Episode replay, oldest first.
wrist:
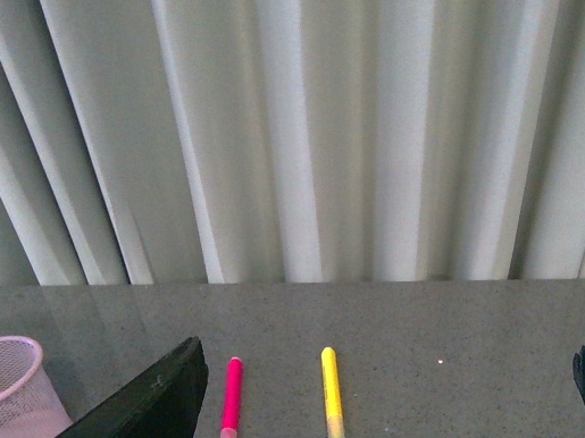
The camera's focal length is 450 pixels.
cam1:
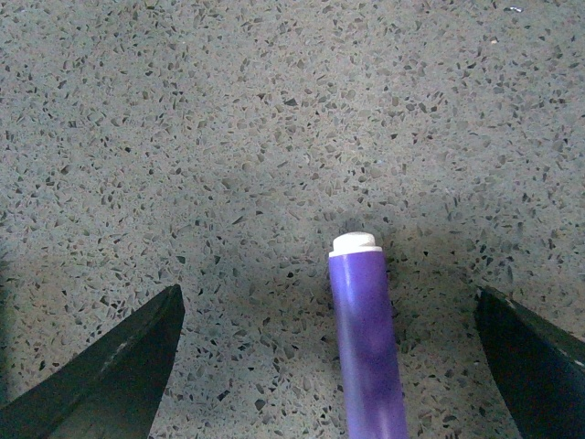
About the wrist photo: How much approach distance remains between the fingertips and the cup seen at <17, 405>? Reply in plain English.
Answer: The cup seen at <17, 405> is 16.3 cm ahead.
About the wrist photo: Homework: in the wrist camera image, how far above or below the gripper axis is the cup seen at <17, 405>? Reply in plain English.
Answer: That's 20.7 cm down, gripper frame.
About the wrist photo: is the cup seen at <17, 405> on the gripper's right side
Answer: No
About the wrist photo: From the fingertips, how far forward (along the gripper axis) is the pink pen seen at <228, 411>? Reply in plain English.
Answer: 22.6 cm.
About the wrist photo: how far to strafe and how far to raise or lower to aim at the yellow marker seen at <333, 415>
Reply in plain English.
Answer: Slide 2.2 cm left and 28.7 cm down.
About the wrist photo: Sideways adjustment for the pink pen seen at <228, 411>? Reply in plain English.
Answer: Close to 12.4 cm left.
